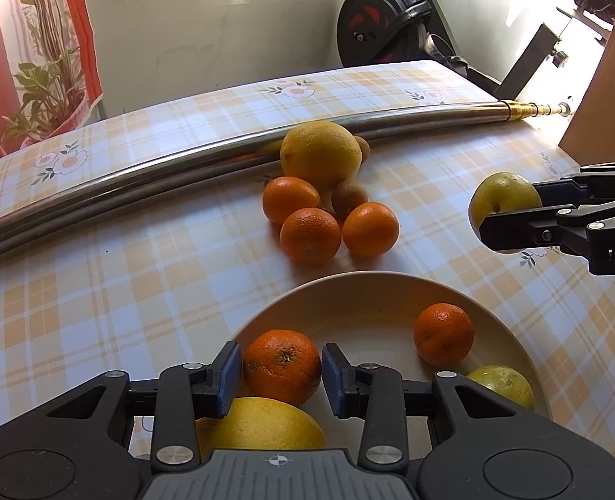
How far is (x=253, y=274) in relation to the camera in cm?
22.6

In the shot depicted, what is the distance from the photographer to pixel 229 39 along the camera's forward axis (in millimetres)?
1184

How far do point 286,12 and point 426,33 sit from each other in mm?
587

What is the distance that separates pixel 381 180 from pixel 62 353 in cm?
27.6

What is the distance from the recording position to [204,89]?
130.1 cm

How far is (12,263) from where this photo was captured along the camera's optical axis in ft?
0.669

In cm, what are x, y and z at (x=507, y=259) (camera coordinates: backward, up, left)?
(-25.9, -0.6, -16.5)

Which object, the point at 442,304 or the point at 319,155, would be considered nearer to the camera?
the point at 442,304

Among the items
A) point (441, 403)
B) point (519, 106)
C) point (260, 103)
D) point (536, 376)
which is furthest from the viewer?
point (519, 106)

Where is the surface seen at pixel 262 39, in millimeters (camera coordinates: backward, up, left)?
(-1250, 857, 167)

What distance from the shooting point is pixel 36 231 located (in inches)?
8.24

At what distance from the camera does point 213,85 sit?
1305 mm

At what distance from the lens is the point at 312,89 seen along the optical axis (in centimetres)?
40.3

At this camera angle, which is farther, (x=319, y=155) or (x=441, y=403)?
(x=319, y=155)

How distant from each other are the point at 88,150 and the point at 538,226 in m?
0.374

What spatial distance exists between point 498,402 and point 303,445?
7.4 centimetres

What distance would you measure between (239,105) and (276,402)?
326 millimetres

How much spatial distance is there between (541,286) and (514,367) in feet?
0.345

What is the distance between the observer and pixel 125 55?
1.003 meters

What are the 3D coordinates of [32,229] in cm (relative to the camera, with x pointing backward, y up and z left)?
(-20.8, 1.9, 20.5)

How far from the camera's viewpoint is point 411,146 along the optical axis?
0.340 m

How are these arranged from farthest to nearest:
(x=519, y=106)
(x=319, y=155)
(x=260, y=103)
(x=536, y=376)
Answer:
(x=519, y=106) → (x=260, y=103) → (x=319, y=155) → (x=536, y=376)
